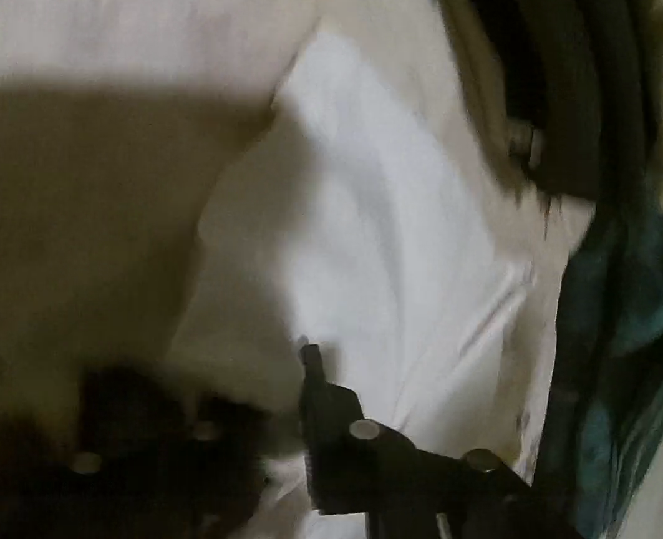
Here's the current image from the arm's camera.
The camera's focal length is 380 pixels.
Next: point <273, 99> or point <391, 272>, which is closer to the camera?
point <273, 99>
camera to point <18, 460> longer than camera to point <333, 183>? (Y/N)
N.
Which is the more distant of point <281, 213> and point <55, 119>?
point <281, 213>
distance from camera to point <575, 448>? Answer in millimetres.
530
